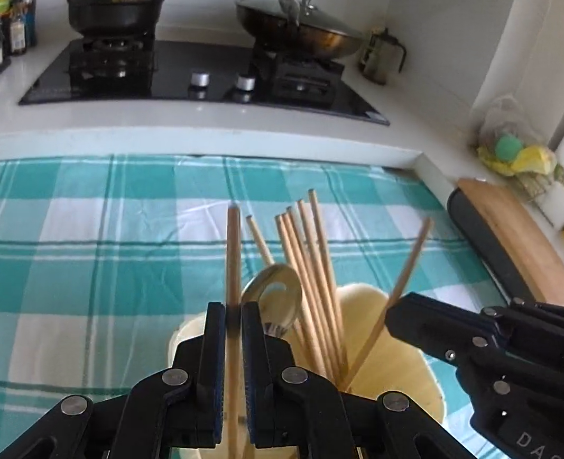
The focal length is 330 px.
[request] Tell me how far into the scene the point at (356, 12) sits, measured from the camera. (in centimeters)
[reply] 91.4
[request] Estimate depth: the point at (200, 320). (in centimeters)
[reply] 17.7
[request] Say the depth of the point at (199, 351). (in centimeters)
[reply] 8.8
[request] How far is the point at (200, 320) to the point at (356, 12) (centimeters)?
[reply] 112.0
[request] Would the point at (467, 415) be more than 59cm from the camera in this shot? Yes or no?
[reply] No
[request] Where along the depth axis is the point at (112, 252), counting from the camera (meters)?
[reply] 0.327
